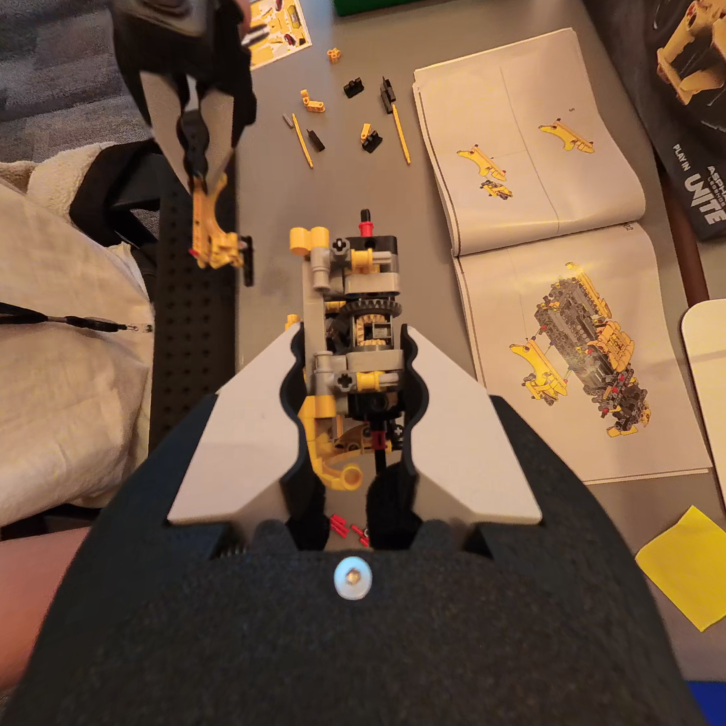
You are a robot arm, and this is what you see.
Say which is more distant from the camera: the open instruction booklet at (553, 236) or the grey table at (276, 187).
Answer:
grey table
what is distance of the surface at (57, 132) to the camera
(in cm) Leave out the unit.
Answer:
138.3
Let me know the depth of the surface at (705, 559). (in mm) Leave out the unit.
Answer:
295
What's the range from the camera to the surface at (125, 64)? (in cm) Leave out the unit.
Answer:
22.2
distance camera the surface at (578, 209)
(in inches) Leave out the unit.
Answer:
13.1
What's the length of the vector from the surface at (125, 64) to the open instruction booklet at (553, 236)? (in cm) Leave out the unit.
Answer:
40.1
